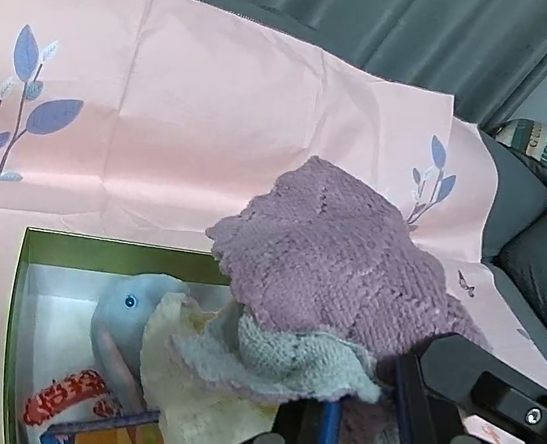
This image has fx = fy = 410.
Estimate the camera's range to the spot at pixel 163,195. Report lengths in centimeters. 47.1 cm.
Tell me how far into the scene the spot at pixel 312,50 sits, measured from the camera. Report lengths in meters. 0.512 m.
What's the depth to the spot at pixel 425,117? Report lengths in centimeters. 59.8 cm.
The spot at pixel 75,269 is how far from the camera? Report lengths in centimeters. 27.5 cm.
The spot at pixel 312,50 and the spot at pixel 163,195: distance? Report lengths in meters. 0.266 m.
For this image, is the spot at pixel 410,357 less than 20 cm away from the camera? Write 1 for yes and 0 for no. 1
